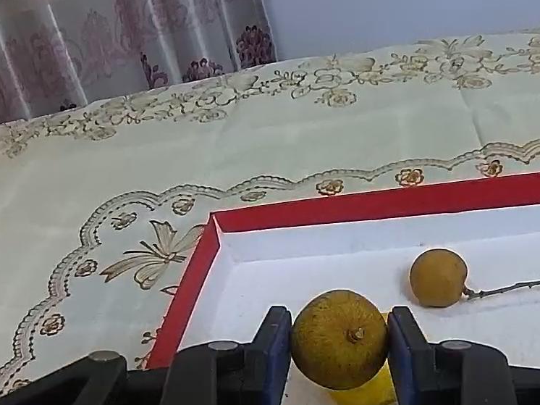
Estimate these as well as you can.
Q1. Kindly provide the distance between the brown round fruit near column 437, row 278 and the cream patterned cloth near column 35, row 245.
Options: 30.0 centimeters | 14.5 centimeters | 7.0 centimeters
A1. 30.0 centimeters

Q2. Hey, how wide's the brown round fruit near column 437, row 278?
Options: 1.2 centimeters | 0.6 centimeters | 2.6 centimeters | 0.3 centimeters
A2. 2.6 centimeters

Q3. In this image, which is closer: the cream patterned cloth or the brown round fruit near column 437, row 278?
Options: the brown round fruit | the cream patterned cloth
A3. the brown round fruit

